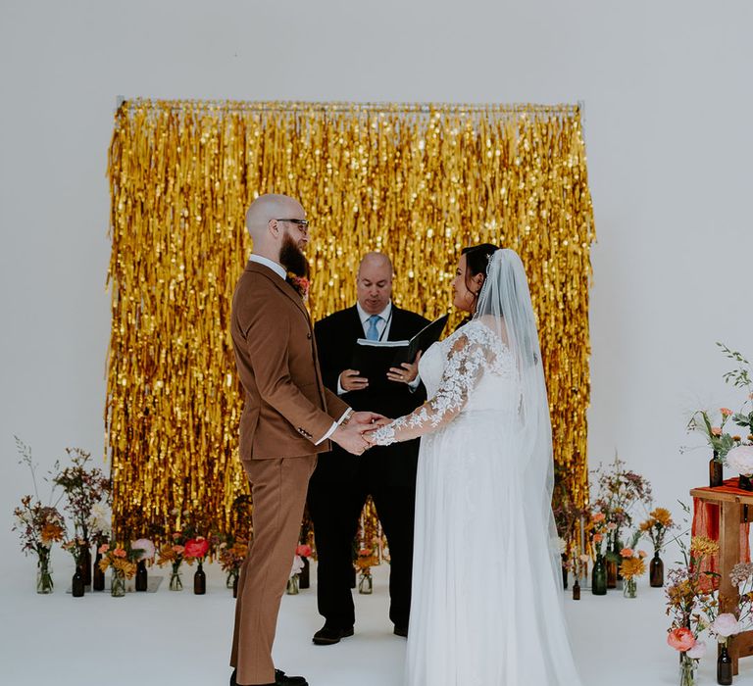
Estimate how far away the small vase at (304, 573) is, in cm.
481.2
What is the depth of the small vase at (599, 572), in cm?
466.4
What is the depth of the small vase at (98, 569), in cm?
475.0
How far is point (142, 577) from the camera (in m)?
4.75
